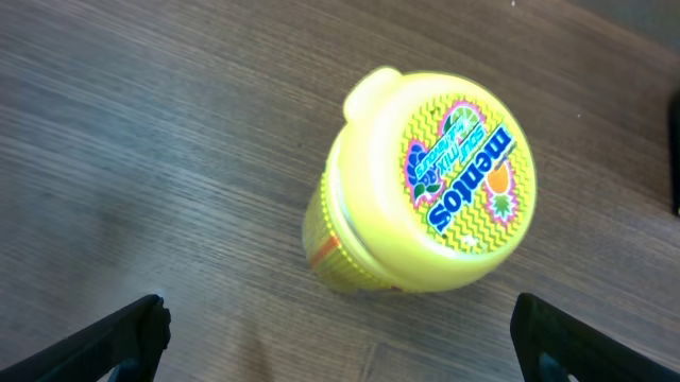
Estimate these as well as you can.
Question: From the camera's viewpoint, is the surface at 575,24 closer in than the surface at 439,89? Yes or no?
Answer: No.

Question: Determine the distance from the surface at 633,323 to the surface at 575,24.
Answer: ~21.2 cm.

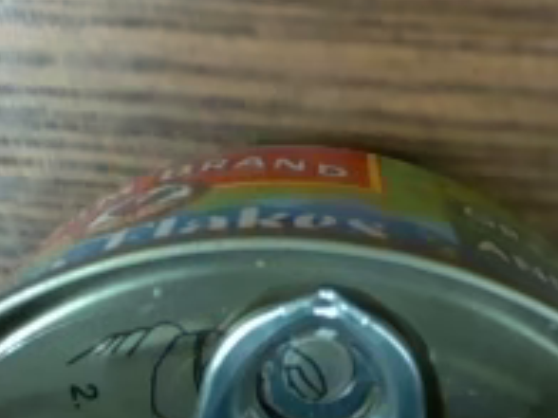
Question: From the camera's viewpoint, is the surface at 81,92 closer in than the surface at 64,356? Yes or no?
Answer: No.

Question: Determine the distance from the surface at 226,98 to the surface at 246,260.
Answer: ~3.1 cm.

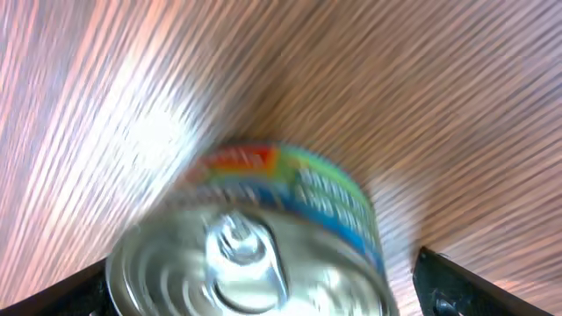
Question: From the camera's viewpoint, is the surface at 150,276 closer in than the surface at 71,157? Yes or no?
Answer: Yes.

Question: Determine the distance from the surface at 71,157 to the surface at 67,86.
Answer: ~2.7 cm.

